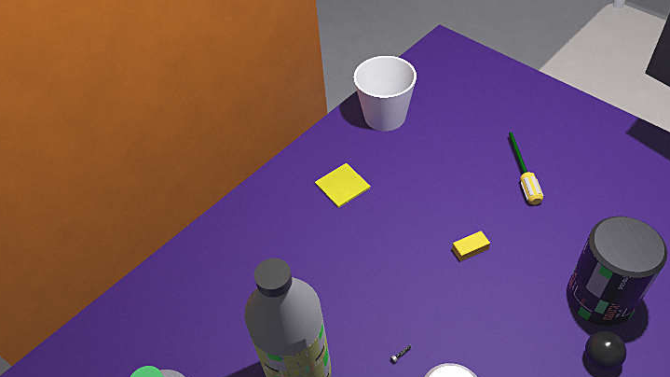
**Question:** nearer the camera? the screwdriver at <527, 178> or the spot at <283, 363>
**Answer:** The spot at <283, 363>.

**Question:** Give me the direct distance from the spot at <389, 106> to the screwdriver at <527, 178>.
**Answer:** 204 mm.

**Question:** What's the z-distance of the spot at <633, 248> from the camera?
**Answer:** 618 mm.

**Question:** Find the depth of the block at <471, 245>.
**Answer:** 745 mm.

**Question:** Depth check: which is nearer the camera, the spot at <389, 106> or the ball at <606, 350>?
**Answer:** The ball at <606, 350>.

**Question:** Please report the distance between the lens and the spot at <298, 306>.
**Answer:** 533 mm.

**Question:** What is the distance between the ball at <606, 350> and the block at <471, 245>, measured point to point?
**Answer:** 187 mm.

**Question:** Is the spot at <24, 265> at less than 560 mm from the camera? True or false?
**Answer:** False.

